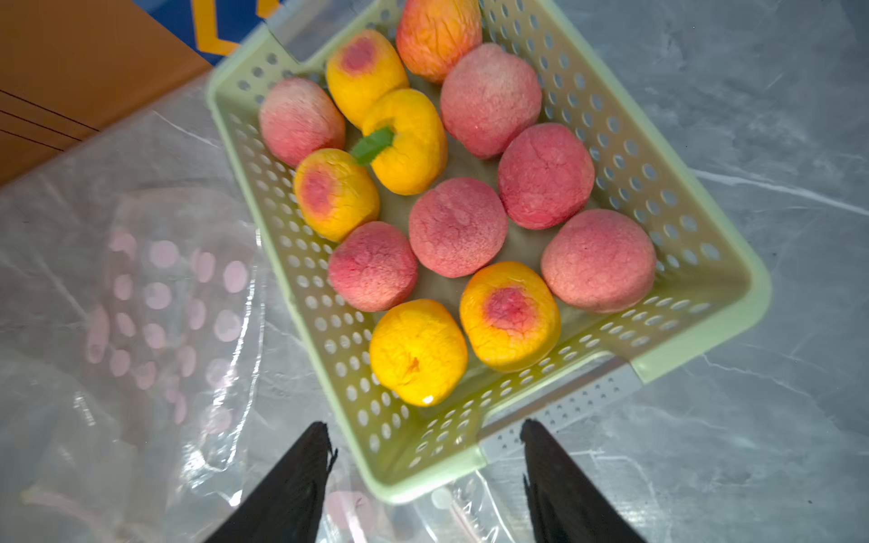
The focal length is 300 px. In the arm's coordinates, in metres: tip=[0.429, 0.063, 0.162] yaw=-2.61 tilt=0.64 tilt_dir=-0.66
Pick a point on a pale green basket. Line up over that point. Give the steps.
Pale green basket: pixel (414, 447)
Where the gripper would land: (470, 373)
Error right in the picture ~ -0.034 m
Error up in the picture ~ -0.042 m
Picture right, in the arm's axes = (cos(yaw), sin(yaw)) = (cos(-2.61), sin(-2.61)) = (-0.862, -0.507)
Picture up, in the arm's axes = (-sin(yaw), cos(yaw)) = (0.507, -0.862)
Move = error right * picture right + error up * picture up = -0.034 * (-0.862, -0.507) + (-0.042) * (0.507, -0.862) = (0.008, 0.053) m
Goal = tip + move = (0.429, 0.063) + (0.008, 0.053) = (0.437, 0.116) m
Length of the move = sqrt(0.008**2 + 0.053**2) = 0.054 m
Lined up before the move (within 0.02 m)? 0.054 >= 0.02, so no
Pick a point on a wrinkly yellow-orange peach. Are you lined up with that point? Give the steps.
Wrinkly yellow-orange peach: pixel (508, 310)
Where the gripper would land: (470, 373)
Error right in the picture ~ 0.024 m
Error up in the picture ~ 0.037 m
Picture right, in the arm's axes = (cos(yaw), sin(yaw)) = (cos(-2.61), sin(-2.61)) = (-0.862, -0.507)
Picture up, in the arm's axes = (-sin(yaw), cos(yaw)) = (0.507, -0.862)
Move = error right * picture right + error up * picture up = 0.024 * (-0.862, -0.507) + 0.037 * (0.507, -0.862) = (-0.002, -0.044) m
Goal = tip + move = (0.429, 0.063) + (-0.002, -0.044) = (0.427, 0.019) m
Length of the move = sqrt((-0.002)**2 + (-0.044)**2) = 0.044 m
Lined up (within 0.02 m)? 0.044 >= 0.02, so no
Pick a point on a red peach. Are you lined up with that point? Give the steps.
Red peach: pixel (547, 166)
Where the gripper would land: (470, 373)
Error right in the picture ~ 0.049 m
Error up in the picture ~ 0.115 m
Picture right, in the arm's axes = (cos(yaw), sin(yaw)) = (cos(-2.61), sin(-2.61)) = (-0.862, -0.507)
Picture up, in the arm's axes = (-sin(yaw), cos(yaw)) = (0.507, -0.862)
Move = error right * picture right + error up * picture up = 0.049 * (-0.862, -0.507) + 0.115 * (0.507, -0.862) = (0.016, -0.124) m
Goal = tip + move = (0.429, 0.063) + (0.016, -0.124) = (0.445, -0.061) m
Length of the move = sqrt(0.016**2 + (-0.124)**2) = 0.125 m
Lined up (within 0.02 m)? 0.125 >= 0.02, so no
